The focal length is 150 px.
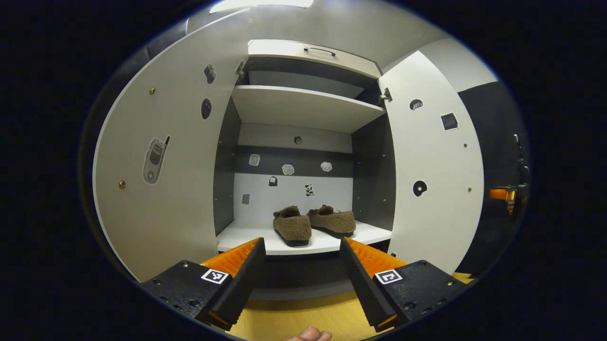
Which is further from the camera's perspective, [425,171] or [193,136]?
[425,171]

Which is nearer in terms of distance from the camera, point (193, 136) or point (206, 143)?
point (193, 136)

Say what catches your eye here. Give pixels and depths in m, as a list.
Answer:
- shoe cabinet (303, 123): 0.566 m

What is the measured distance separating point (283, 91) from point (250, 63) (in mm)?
215

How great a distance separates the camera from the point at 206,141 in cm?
21.9

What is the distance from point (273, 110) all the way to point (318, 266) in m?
0.657

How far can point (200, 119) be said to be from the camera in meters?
0.183

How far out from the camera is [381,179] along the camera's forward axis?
0.449 m

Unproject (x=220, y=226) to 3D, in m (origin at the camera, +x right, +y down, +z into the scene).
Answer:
(-0.229, 0.166, 0.352)

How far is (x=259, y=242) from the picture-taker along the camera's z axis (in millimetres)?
138

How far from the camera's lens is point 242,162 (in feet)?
1.755

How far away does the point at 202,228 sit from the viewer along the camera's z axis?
0.205m

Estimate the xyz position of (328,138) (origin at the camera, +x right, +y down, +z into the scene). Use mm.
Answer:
(106, -168, 621)

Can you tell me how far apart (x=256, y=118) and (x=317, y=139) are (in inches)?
10.38

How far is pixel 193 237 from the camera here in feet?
0.550

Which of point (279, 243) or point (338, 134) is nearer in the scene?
point (279, 243)

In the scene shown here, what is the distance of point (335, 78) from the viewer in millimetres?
458

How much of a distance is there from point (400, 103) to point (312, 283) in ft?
2.271
